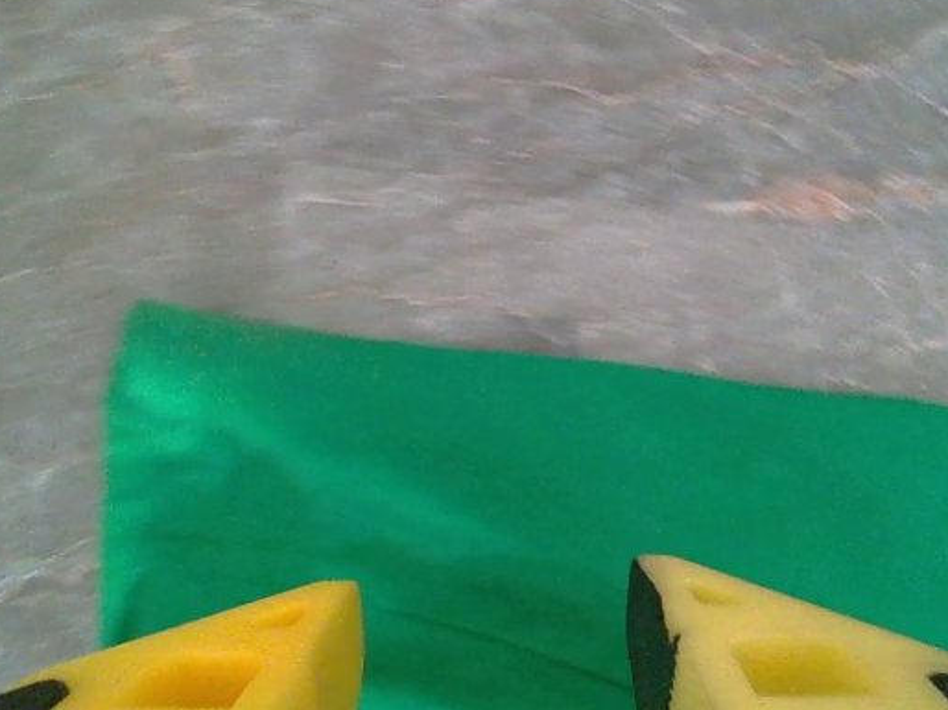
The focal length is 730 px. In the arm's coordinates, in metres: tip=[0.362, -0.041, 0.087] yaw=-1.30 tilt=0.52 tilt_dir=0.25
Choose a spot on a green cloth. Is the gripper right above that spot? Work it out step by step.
Green cloth: at (489, 487)
Where the gripper would land: (493, 506)
Offset right in the picture ≈ -0.001 m
Offset up in the picture ≈ 0.004 m
Picture right, in the arm's axes = (cos(yaw), sin(yaw)) = (cos(-1.30), sin(-1.30)) = (0.267, -0.964)
Picture up, in the arm's axes = (-sin(yaw), cos(yaw)) = (0.964, 0.267)
Move = offset right × picture right + offset up × picture up = -0.001 × (0.267, -0.964) + 0.004 × (0.964, 0.267) = (0.004, 0.002) m
Goal = tip + move = (0.362, -0.041) + (0.004, 0.002) = (0.366, -0.039) m
Distance to move = √(0.004² + 0.002²) = 0.004 m
Lined up (within 0.02 m)? 0.004 < 0.02, so yes
